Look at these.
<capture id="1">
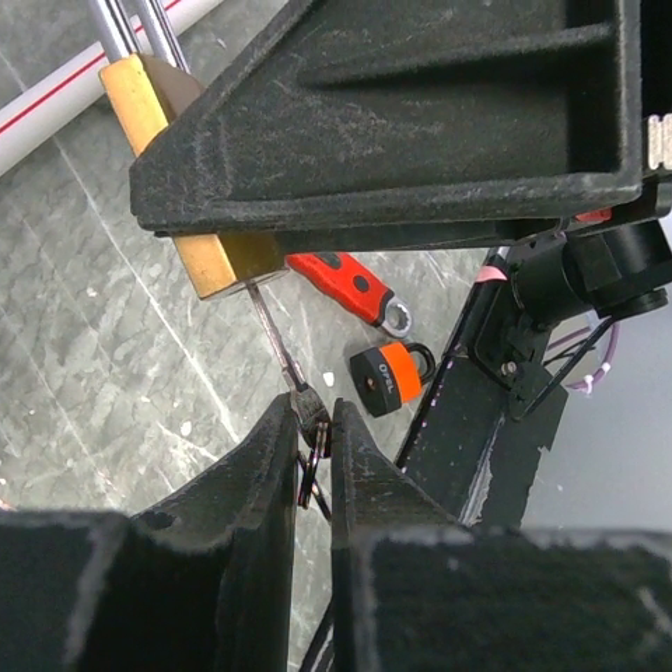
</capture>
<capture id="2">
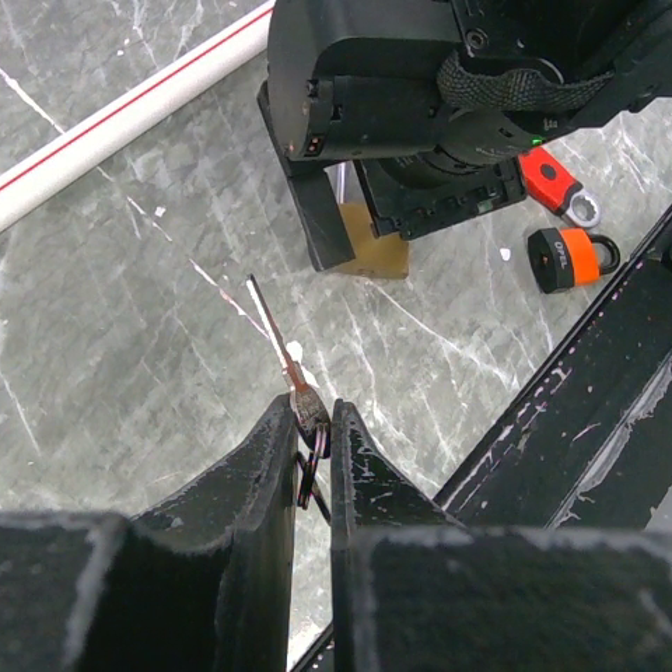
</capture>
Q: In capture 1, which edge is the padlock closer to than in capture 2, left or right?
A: Left.
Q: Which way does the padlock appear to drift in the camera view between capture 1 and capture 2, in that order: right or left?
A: Right.
